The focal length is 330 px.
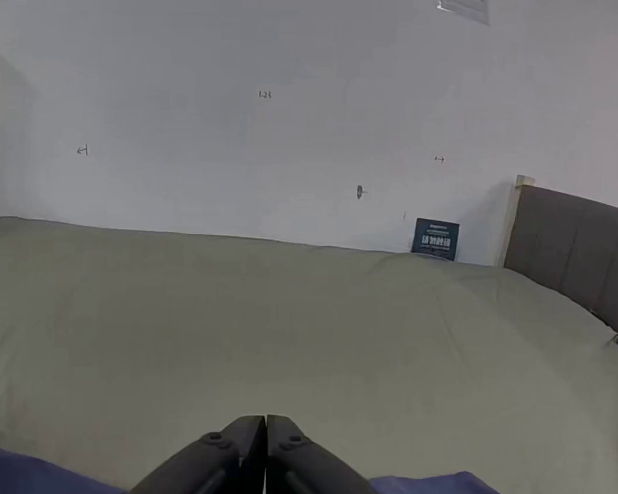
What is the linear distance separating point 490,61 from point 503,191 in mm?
486

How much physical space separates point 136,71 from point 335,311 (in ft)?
3.25

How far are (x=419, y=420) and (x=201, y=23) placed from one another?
1.19 m

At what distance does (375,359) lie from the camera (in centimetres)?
44.9

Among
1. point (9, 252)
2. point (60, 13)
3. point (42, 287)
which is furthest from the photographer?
point (60, 13)

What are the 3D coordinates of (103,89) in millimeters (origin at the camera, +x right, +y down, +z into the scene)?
(-679, -561, 918)

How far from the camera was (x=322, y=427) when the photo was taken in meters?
0.31

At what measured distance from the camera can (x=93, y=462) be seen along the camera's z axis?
208 millimetres

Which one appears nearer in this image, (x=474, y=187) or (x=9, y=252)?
(x=9, y=252)

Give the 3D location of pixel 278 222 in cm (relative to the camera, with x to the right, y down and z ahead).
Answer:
(-9.9, -8.1, 109.7)

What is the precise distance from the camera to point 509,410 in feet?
1.16

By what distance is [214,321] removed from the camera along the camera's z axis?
1.600ft

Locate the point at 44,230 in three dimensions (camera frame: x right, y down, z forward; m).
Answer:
(-0.851, -0.072, 0.852)

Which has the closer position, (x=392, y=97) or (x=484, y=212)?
(x=392, y=97)

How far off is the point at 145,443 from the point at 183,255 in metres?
0.59

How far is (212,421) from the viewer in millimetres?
295

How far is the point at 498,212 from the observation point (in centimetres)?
115.4

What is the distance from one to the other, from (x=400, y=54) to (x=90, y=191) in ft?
3.84

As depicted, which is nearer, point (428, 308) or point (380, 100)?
point (428, 308)

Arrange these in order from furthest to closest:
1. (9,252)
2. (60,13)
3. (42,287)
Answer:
1. (60,13)
2. (9,252)
3. (42,287)

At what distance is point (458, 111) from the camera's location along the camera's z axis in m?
1.05

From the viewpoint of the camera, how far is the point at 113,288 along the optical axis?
545mm

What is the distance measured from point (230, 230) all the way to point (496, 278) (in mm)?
852
